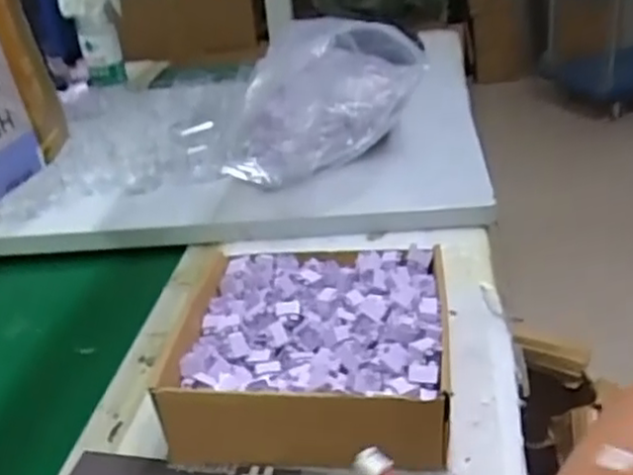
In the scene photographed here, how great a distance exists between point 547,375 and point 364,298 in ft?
2.067

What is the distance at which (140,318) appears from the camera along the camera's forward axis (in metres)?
0.847

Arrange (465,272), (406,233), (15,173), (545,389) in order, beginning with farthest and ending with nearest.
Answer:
(545,389) → (406,233) → (465,272) → (15,173)

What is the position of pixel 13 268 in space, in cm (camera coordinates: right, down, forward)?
(-34.9, 3.6, 80.6)

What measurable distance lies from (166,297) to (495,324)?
0.331 metres

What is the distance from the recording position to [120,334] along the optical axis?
84.5 cm

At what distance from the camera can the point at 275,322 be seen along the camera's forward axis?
1.862 ft

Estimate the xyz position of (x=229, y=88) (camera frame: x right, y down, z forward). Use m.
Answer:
(-0.149, -0.256, 1.216)

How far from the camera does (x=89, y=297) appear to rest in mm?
829

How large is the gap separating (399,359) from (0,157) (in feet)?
0.945

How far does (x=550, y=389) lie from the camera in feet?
3.540

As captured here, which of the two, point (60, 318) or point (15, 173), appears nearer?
point (15, 173)

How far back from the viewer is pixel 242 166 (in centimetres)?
76.9

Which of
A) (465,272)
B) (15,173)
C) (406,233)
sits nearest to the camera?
(15,173)

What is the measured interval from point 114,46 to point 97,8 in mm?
87

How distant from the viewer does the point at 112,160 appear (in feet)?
3.156

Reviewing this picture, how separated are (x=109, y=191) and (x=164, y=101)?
337 mm

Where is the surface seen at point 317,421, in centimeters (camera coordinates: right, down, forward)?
(0.1, 12.5, 47.6)

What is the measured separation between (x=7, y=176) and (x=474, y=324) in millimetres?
406

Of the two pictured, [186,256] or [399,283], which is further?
[186,256]

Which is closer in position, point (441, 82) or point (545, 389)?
point (441, 82)

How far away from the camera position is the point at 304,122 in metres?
0.840

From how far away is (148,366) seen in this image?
63.0 cm
